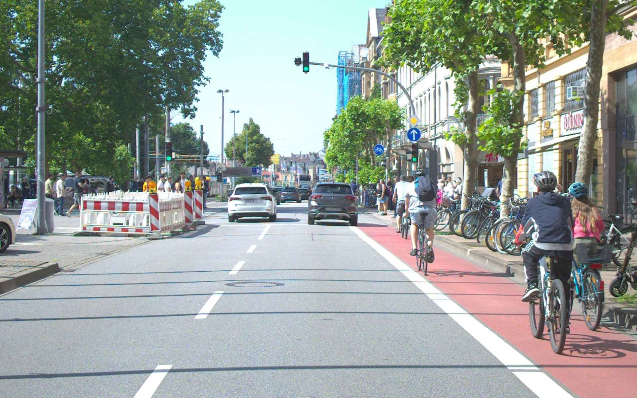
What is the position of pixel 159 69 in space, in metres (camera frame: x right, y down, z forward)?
(-8.40, -6.64, 60.74)

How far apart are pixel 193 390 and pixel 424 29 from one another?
20111mm

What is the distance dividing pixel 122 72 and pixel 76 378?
170 feet

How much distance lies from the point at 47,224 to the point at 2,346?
75.6 ft

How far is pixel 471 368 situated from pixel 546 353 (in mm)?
1320

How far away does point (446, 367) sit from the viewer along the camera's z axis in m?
9.34

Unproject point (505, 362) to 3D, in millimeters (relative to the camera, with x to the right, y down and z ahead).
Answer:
(1593, 1409, 9604)

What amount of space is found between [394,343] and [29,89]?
186 feet

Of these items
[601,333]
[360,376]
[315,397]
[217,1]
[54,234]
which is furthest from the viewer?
[217,1]

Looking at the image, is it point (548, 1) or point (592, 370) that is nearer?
point (592, 370)

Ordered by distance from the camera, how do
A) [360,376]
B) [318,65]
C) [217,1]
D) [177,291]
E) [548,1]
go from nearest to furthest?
1. [360,376]
2. [177,291]
3. [548,1]
4. [318,65]
5. [217,1]

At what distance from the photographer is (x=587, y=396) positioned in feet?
27.3

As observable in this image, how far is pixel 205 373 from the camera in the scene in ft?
29.0

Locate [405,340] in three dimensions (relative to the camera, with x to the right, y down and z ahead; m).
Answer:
(0.86, 1.39, 10.95)

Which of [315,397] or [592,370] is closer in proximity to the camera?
[315,397]

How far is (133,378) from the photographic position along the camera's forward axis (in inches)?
343

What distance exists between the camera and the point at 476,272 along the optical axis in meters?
19.5

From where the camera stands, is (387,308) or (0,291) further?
(0,291)

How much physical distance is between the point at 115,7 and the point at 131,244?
3266cm

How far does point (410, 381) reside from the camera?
877 cm

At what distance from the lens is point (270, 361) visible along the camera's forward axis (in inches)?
377

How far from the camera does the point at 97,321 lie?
39.8 feet

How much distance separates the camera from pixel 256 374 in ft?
29.2
